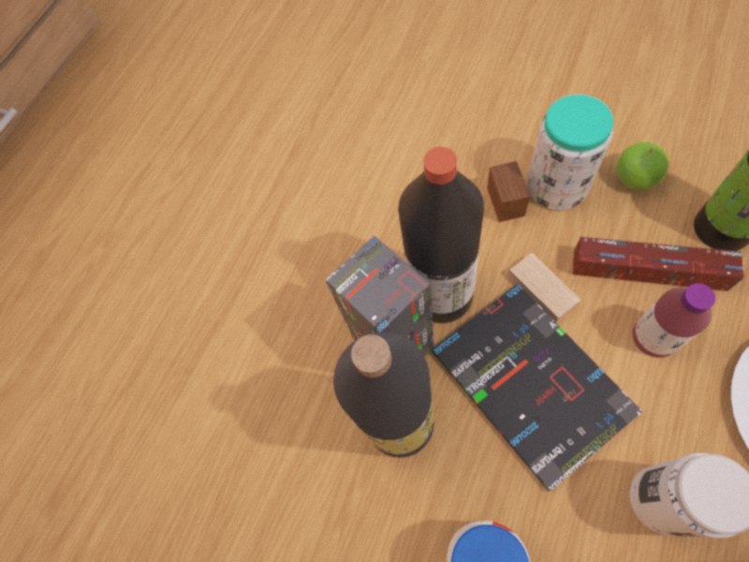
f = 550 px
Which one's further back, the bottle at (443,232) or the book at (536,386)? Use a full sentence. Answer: Of the bottle at (443,232) and the book at (536,386), the one farther from the camera is the book.
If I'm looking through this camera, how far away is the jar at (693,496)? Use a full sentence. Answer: The jar at (693,496) has a depth from the camera of 502 millimetres.
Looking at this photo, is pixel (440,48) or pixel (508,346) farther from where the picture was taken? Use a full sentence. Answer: Between pixel (440,48) and pixel (508,346), the greater distance from the camera belongs to pixel (440,48).
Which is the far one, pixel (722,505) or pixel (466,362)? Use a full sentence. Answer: Between pixel (466,362) and pixel (722,505), the one that lies farther from the camera is pixel (466,362).
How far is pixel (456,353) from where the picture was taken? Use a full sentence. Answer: The z-distance from the camera to pixel (456,353) is 718 millimetres.
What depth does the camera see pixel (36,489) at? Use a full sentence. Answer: In this image, the depth of pixel (36,489) is roughly 723 millimetres.
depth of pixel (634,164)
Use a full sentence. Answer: The picture puts pixel (634,164) at a depth of 757 millimetres.
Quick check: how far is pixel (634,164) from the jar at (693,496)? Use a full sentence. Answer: As the crow flies, pixel (634,164) to the jar at (693,496) is 446 millimetres.
